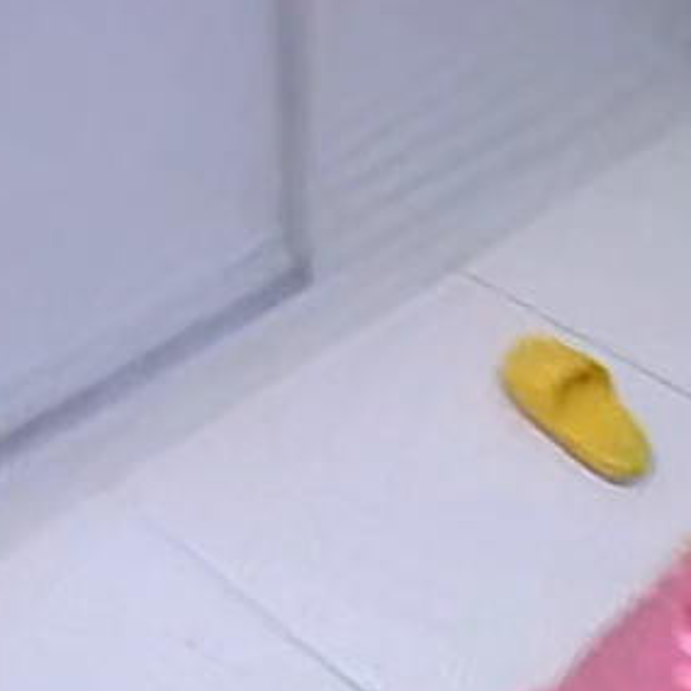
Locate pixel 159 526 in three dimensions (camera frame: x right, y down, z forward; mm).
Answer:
(-209, 203, 1691)

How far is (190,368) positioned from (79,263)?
181 mm

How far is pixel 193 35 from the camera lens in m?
1.642

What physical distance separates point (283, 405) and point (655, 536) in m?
0.463

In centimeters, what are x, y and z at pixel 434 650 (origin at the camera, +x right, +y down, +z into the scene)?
(9.8, 33.3, 164.6)

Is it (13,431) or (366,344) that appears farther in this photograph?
(366,344)

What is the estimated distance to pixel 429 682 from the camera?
162.9 cm

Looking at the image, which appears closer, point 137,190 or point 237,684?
point 237,684

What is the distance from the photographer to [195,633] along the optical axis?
1534 millimetres

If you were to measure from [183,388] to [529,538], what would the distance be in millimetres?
439

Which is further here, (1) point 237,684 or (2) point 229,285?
(2) point 229,285

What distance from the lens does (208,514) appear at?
173.6 cm

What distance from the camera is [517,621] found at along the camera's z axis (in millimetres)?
1658

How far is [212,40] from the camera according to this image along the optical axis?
64.92 inches

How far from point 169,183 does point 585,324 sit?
593 millimetres

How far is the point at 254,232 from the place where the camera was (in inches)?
70.14

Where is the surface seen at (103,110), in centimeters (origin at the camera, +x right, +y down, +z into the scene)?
(-27.5, -26.7, 167.3)

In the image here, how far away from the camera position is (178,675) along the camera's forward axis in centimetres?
151.6

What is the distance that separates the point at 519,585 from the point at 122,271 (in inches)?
22.83

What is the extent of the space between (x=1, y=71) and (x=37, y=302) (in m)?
0.263

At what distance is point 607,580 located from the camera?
165.9 centimetres
